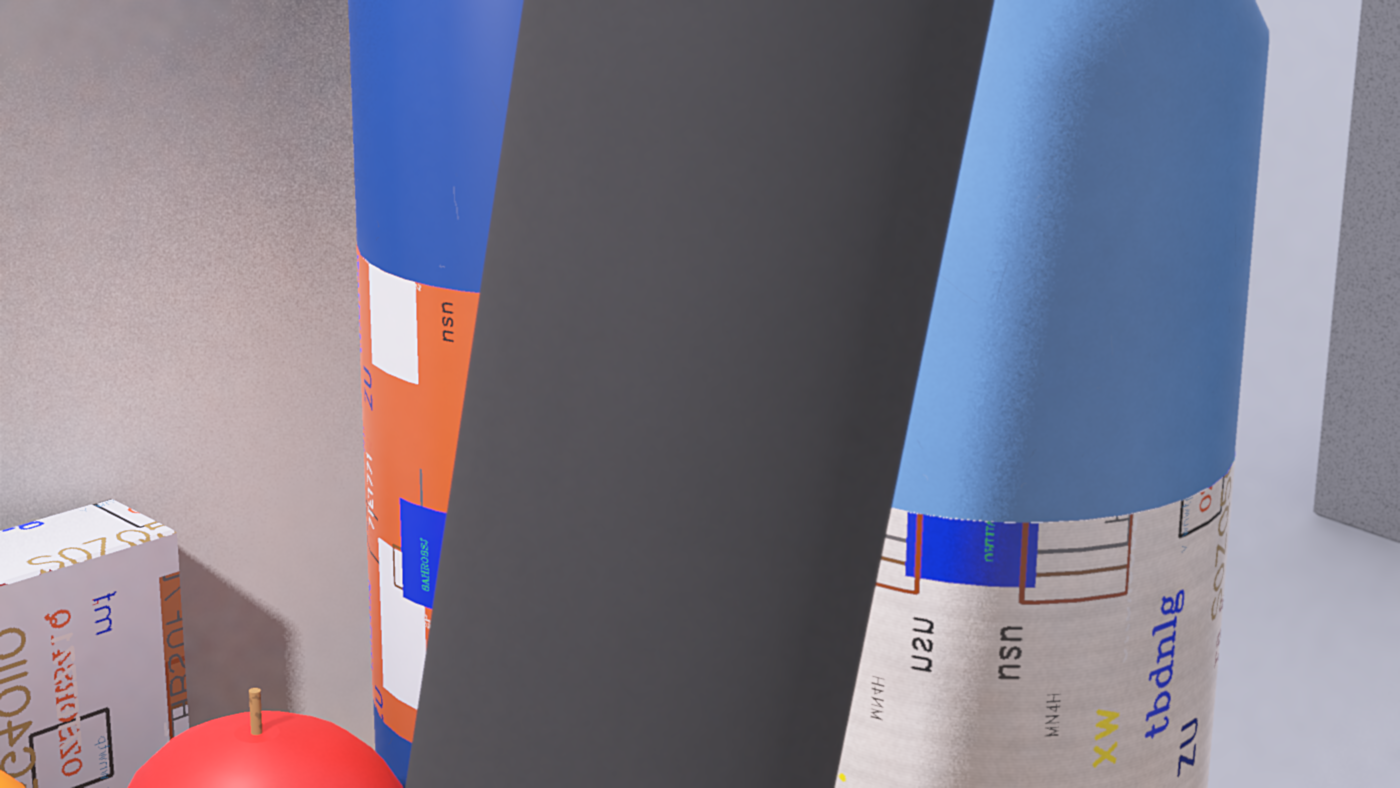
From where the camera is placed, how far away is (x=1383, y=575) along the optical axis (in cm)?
241.8

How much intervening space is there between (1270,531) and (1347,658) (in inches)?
11.27

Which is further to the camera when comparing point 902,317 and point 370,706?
point 370,706

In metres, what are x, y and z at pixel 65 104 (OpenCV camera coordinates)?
(-0.147, -0.067, 0.601)

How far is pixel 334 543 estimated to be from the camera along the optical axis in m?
0.670

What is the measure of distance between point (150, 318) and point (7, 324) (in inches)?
1.36

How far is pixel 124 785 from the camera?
0.623 m

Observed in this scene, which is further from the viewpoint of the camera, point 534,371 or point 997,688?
point 997,688

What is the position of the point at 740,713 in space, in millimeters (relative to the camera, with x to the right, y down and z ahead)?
(5, 39, 318)

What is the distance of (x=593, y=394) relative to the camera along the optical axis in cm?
30.6

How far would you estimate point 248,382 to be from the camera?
0.644m

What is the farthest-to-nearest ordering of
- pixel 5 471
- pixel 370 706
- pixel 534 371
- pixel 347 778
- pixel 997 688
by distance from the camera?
1. pixel 370 706
2. pixel 5 471
3. pixel 347 778
4. pixel 997 688
5. pixel 534 371

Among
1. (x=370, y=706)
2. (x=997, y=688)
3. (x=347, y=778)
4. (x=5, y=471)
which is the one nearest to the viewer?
(x=997, y=688)

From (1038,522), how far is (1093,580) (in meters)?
0.016

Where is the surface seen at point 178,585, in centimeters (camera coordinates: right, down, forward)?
(-12.4, 4.6, 61.9)

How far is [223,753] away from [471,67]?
0.157 m

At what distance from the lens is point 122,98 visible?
1.992 feet

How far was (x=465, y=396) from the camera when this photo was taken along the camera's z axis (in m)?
0.327

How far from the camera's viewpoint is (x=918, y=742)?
1.517 feet

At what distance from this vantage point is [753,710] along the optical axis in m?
0.319

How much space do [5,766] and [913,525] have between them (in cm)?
25.4

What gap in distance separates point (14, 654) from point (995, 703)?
0.248 meters
